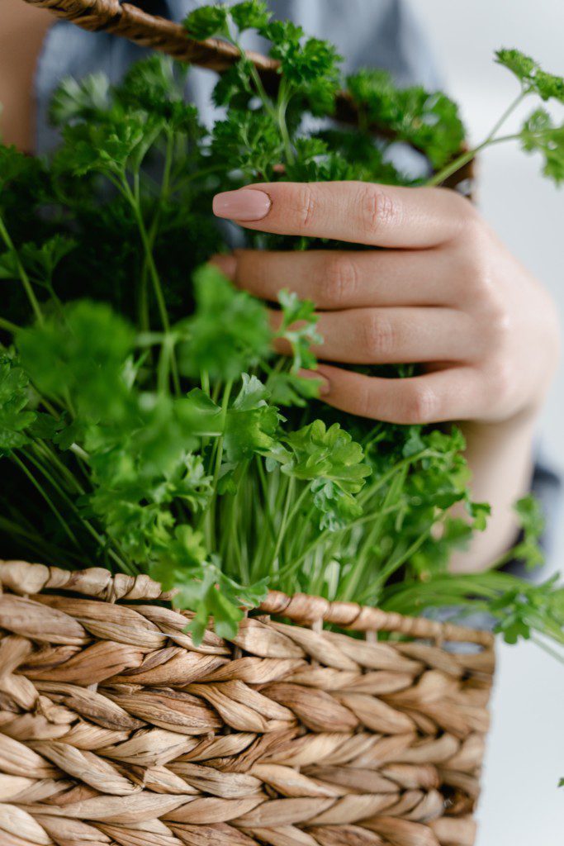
the green stem @ (151, 268) observed depth = 32 cm
